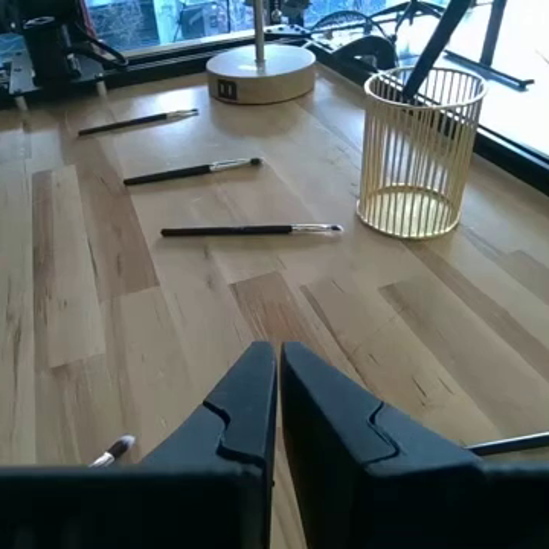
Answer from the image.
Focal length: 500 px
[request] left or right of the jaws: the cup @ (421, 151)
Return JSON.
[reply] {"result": "right"}
